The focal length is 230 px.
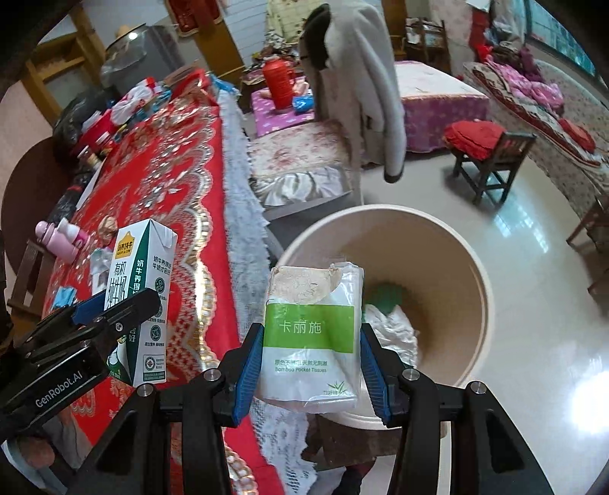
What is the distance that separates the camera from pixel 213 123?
48.3 cm

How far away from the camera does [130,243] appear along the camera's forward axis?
0.454 feet

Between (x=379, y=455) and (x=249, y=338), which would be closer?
(x=249, y=338)

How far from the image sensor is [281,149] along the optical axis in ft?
2.630

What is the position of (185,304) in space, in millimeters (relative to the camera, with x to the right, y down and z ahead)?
(-136, 38, 240)

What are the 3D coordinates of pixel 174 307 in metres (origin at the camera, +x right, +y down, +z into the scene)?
(-0.154, 0.042, 0.243)

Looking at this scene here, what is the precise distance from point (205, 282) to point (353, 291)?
0.642 ft

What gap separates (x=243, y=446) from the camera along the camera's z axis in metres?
0.171

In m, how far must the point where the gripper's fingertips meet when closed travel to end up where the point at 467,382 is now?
0.178

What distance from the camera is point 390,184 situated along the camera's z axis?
47.88 inches

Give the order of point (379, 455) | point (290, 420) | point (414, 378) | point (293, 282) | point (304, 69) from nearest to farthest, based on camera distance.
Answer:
point (414, 378), point (293, 282), point (290, 420), point (379, 455), point (304, 69)

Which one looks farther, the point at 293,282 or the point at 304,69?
the point at 304,69

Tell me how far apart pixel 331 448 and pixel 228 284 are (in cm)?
39.2

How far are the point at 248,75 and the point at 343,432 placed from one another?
8.907 ft

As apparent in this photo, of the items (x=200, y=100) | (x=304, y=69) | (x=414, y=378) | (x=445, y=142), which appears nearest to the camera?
(x=414, y=378)

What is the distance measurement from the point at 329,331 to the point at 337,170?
71.5 centimetres

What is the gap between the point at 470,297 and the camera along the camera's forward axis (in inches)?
9.48

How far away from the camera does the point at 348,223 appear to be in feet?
1.022

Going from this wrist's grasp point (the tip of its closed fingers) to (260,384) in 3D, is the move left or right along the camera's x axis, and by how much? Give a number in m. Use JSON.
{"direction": "left", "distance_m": 0.023}

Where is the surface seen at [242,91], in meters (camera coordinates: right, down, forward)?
(-0.688, -1.936, 1.927)

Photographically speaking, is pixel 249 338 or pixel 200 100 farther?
pixel 200 100

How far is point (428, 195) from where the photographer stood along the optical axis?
113.3 centimetres

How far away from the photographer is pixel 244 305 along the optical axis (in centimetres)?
29.0

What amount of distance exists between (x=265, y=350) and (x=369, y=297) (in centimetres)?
35.9

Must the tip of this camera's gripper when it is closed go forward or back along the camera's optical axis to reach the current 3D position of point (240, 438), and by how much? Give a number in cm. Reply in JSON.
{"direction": "forward", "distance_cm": 4.5}

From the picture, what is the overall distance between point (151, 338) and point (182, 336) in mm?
94

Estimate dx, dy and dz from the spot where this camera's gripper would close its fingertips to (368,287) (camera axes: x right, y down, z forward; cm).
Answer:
(12.1, -0.5, 31.9)
